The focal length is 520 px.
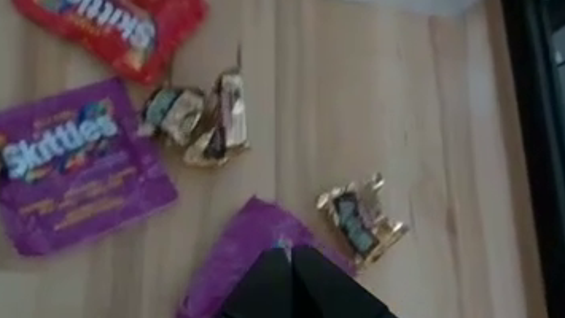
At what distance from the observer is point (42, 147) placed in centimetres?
23.1

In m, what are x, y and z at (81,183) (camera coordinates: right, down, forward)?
(-0.094, 0.011, 0.234)

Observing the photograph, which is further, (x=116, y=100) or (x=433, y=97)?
(x=433, y=97)

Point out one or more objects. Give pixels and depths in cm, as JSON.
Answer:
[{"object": "flat purple packet", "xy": [70, 164], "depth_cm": 23.5}]

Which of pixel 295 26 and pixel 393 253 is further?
pixel 295 26

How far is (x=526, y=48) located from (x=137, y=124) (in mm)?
280

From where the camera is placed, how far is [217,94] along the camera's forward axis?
265 mm

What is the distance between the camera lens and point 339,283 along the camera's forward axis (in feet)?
0.285

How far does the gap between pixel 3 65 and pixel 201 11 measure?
0.110 m

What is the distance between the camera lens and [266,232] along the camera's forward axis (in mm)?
266

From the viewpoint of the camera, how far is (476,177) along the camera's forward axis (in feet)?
1.127

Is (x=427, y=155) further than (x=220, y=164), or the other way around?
(x=427, y=155)

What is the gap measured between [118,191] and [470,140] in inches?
8.99

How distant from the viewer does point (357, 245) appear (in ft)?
0.898

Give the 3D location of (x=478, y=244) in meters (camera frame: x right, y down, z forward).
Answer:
(0.117, 0.052, 0.326)

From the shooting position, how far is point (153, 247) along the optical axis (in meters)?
0.245

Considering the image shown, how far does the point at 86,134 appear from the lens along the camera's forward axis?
244mm

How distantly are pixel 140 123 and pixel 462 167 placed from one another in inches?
8.01
